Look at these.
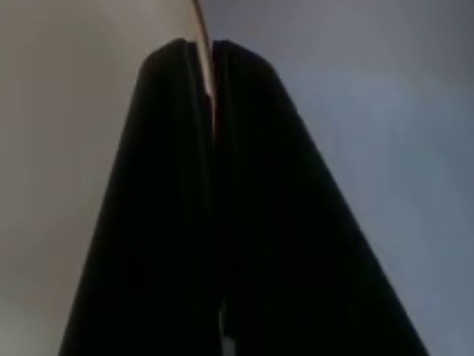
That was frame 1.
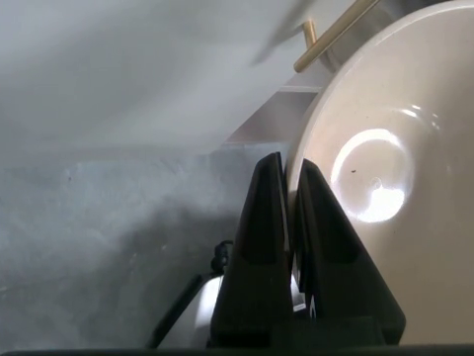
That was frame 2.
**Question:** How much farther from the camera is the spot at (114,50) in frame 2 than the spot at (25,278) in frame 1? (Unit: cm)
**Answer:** 9.8 cm

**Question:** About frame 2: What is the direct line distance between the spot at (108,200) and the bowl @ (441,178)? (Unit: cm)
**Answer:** approx. 68.3 cm

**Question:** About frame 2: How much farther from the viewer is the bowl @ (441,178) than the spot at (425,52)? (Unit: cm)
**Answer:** approx. 4.2 cm

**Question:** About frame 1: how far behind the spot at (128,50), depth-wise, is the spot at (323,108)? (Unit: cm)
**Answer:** approx. 51.6 cm

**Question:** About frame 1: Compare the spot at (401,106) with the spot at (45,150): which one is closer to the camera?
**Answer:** the spot at (45,150)

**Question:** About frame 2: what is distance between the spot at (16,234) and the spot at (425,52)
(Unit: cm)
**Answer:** approx. 75.8 cm

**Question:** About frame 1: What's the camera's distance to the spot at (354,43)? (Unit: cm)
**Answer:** approx. 53.3 cm

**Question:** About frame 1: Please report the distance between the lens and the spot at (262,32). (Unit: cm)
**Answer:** approx. 54.3 cm

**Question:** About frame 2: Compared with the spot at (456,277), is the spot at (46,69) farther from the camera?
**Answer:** yes

